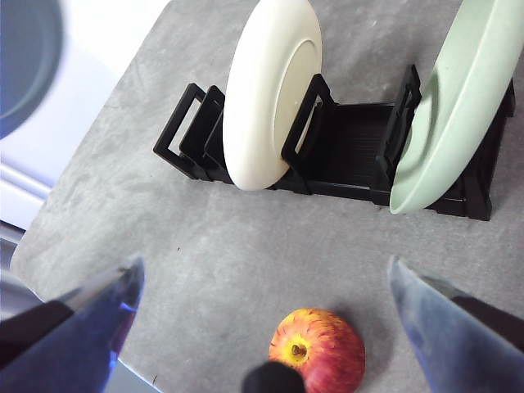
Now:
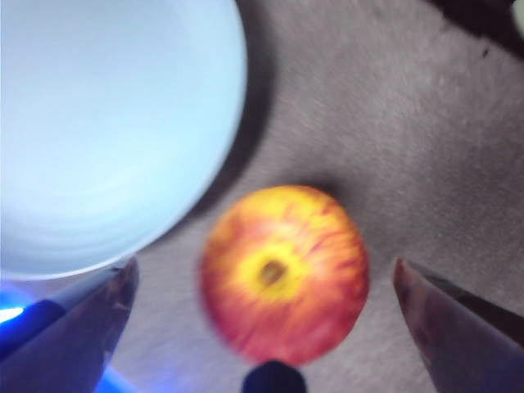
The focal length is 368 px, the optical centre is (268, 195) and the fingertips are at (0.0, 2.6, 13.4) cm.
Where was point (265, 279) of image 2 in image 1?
[293, 354]
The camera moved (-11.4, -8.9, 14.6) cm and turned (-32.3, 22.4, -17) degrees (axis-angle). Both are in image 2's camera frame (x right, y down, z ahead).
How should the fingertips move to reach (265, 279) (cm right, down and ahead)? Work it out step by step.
Same point in image 1: (293, 354)
Lens distortion: small
With the camera's turn undone = (293, 354) rotated by (32.3, -22.4, 17) degrees = (129, 118)
Disparity in y = 118 - 279 = -161 px
Pixels from centre = 118 - 195 = -77 px
Depth = (focal length · move down - pixels from centre · move ahead) / disparity = (368 · (-8.9) - (-77) · 14.6) / (-161) = (-3275.2 - (-1124.2)) / (-161) = -2151 / (-161) = 13.4 cm
Right of the camera = (x - centre x) · depth / focal length = (265 - 268) · 13.4 / 368 = -0.1 cm
Down from the camera = (y - centre y) · depth / focal length = (279 - 195) · 13.4 / 368 = 3.1 cm
From the fingertips = (right, down, depth) - fingertips = (-0.1, 3.1, 13.4) - (0.0, 2.6, 13.4) = (-0.1, 0.5, 0.0) cm
Between the fingers? yes
